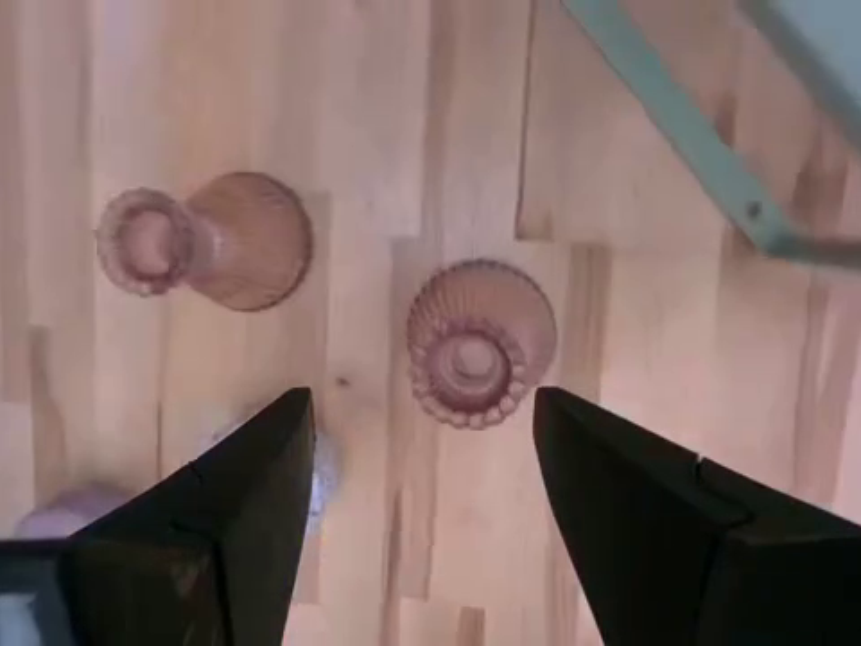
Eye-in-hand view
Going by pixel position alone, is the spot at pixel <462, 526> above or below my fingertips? Below.
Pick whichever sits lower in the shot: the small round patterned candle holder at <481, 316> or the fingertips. The fingertips.
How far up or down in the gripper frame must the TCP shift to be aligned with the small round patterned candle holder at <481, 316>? Down: 1.6 inches.
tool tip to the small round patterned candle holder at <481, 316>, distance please 7.0 inches.
